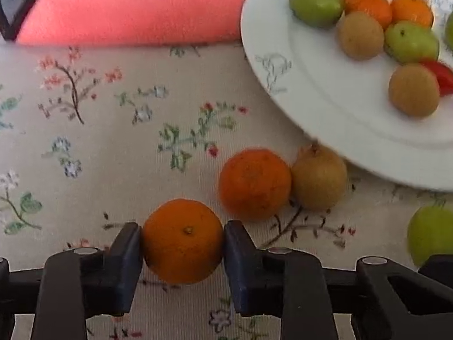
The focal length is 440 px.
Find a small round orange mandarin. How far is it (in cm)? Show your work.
Location: (183, 241)
Opposite edges: (182, 198), (182, 283)
Span in the image = 283 - 198 = 85 px
Physical span ~ 2.9 cm
Depth = focal length * physical span / span in the image = 440 * 2.9 / 85 = 15.0 cm
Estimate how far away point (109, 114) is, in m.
0.231
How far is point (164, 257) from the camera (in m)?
0.137
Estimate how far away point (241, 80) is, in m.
0.251
